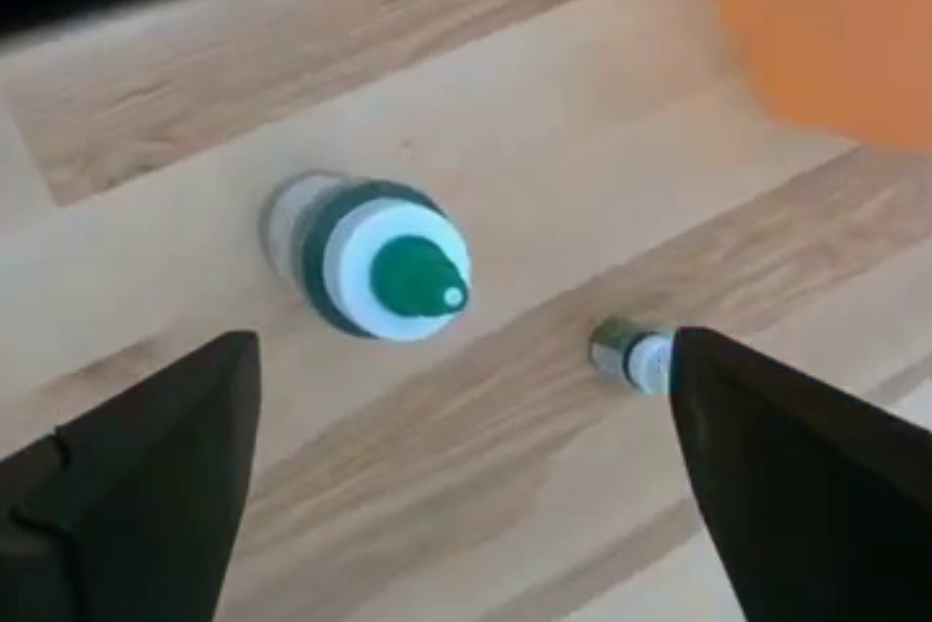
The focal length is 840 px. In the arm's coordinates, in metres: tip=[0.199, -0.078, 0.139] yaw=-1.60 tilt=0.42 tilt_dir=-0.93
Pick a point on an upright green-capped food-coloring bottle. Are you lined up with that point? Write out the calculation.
Upright green-capped food-coloring bottle: at (389, 260)
Spot straight below the gripper: (365, 308)
Offset right in the picture ≈ 0.005 m
Offset up in the picture ≈ 0.009 m
Picture right, in the arm's axes = (cos(yaw), sin(yaw)) = (cos(-1.60), sin(-1.60)) = (-0.029, -1.000)
Picture up, in the arm's axes = (-sin(yaw), cos(yaw)) = (1.000, -0.029)
Move = offset right × picture right + offset up × picture up = 0.005 × (-0.029, -1.000) + 0.009 × (1.000, -0.029) = (0.009, -0.005) m
Target = tip + move = (0.199, -0.078) + (0.009, -0.005) = (0.208, -0.083) m
Length of the move = √(0.009² + (-0.005)²) = 0.010 m
Lined up (within 0.02 m)? 0.010 < 0.02, so yes
